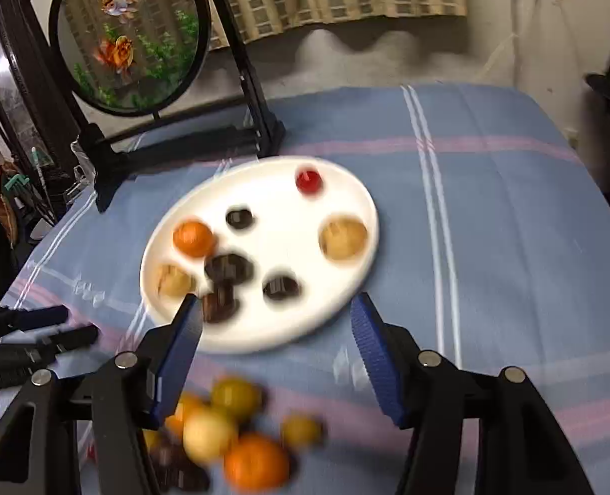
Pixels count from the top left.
Is the spot at x=383, y=396 out past 5 centimetres from the camera? Write 1 for yes and 0 for no. 1
Taking the spot at x=335, y=245 as the reference, how far behind it is the spot at x=311, y=195 in depth? [cm] 8.1
Please tell me whether the spot at x=141, y=447 or the spot at x=64, y=140 is farther from the camera. spot at x=64, y=140
Depth estimate for the spot at x=464, y=361, please. [cm] 19.9
